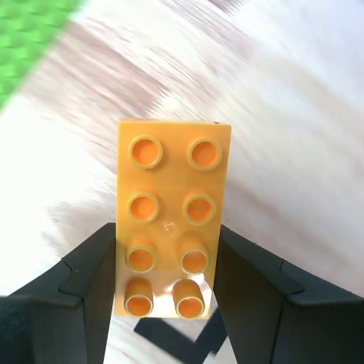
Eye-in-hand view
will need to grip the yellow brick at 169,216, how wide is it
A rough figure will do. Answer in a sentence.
The real-world width of the yellow brick at 169,216 is close to 3 centimetres.
